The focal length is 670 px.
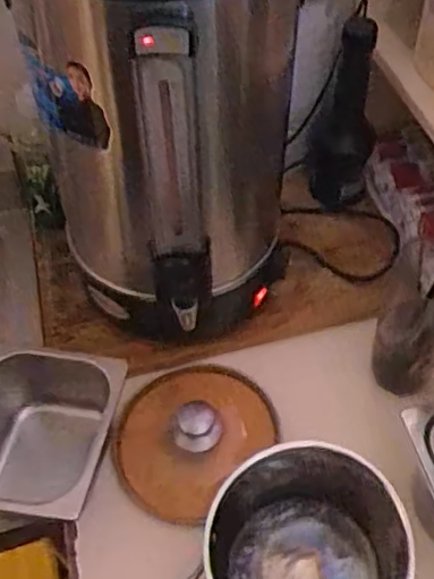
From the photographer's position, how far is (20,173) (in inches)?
38.02

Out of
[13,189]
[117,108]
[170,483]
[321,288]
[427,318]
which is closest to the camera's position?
[117,108]

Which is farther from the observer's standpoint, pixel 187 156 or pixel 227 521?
pixel 227 521

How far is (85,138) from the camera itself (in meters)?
0.612

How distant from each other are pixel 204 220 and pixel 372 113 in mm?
561

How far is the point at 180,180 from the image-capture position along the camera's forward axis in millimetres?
608

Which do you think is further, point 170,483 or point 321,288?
point 321,288

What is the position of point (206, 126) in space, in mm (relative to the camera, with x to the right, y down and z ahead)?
(-9, -141, 567)

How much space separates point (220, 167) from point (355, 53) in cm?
35.8

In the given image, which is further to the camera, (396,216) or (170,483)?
(396,216)

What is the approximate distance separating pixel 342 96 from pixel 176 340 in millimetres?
396

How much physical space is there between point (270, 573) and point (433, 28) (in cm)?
67.5

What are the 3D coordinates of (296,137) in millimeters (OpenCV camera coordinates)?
(114, -219, 934)

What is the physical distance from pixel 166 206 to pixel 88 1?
0.202 metres

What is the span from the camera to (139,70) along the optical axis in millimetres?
514

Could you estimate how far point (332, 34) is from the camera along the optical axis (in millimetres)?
876

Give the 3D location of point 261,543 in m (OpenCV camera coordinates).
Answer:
(0.049, 0.266, 0.732)

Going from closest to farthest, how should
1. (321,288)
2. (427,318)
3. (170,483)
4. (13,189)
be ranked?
(427,318) < (170,483) < (321,288) < (13,189)

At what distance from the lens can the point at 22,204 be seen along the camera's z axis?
1.035 meters

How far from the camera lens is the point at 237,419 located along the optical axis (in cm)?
82.8

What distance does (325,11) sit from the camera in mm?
859

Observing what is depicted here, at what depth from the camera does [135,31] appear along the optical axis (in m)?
0.479

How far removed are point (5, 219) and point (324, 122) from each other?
510mm
